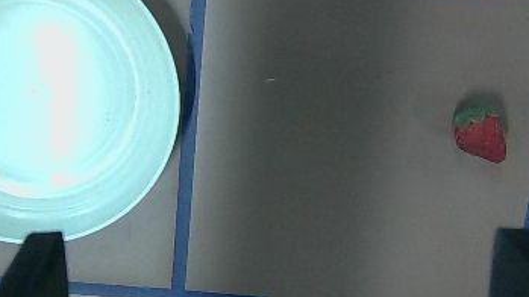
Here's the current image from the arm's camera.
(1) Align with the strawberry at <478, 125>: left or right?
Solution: Right, that's it.
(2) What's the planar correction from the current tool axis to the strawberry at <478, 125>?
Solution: Shift 13.8 cm right and 4.7 cm down.
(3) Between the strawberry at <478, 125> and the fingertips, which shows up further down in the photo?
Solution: In the photo, the fingertips appear further down.
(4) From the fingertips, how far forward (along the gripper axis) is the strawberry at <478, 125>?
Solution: About 28.0 cm.
